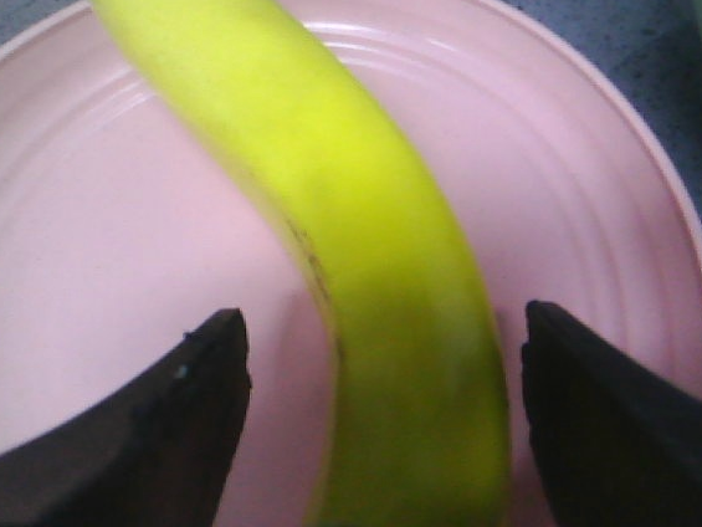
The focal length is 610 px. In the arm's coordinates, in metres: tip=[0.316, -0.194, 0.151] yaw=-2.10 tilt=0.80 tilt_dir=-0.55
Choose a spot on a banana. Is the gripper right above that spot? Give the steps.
Banana: at (302, 138)
Going straight down, the gripper lands at: (380, 378)
Offset right in the picture ≈ -0.018 m
Offset up in the picture ≈ 0.044 m
Picture right, in the arm's axes = (cos(yaw), sin(yaw)) = (cos(-2.10), sin(-2.10)) = (-0.505, -0.863)
Picture up, in the arm's axes = (-sin(yaw), cos(yaw)) = (0.863, -0.505)
Move = offset right · picture right + offset up · picture up = -0.018 · (-0.505, -0.863) + 0.044 · (0.863, -0.505) = (0.047, -0.007) m
Target = tip + move = (0.316, -0.194) + (0.047, -0.007) = (0.363, -0.201) m
Length of the move = √(0.047² + (-0.007)²) = 0.048 m
Lined up (within 0.02 m)? 0.048 ≥ 0.02, so no
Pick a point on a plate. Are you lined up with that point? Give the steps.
Plate: at (121, 238)
Going straight down, the gripper lands at: (380, 378)
Offset right in the picture ≈ -0.068 m
Offset up in the picture ≈ 0.040 m
Picture right, in the arm's axes = (cos(yaw), sin(yaw)) = (cos(-2.10), sin(-2.10)) = (-0.505, -0.863)
Picture up, in the arm's axes = (-sin(yaw), cos(yaw)) = (0.863, -0.505)
Move = offset right · picture right + offset up · picture up = -0.068 · (-0.505, -0.863) + 0.040 · (0.863, -0.505) = (0.069, 0.038) m
Target = tip + move = (0.316, -0.194) + (0.069, 0.038) = (0.385, -0.156) m
Length of the move = √(0.069² + 0.038²) = 0.079 m
Lined up (within 0.02 m)? 0.079 ≥ 0.02, so no
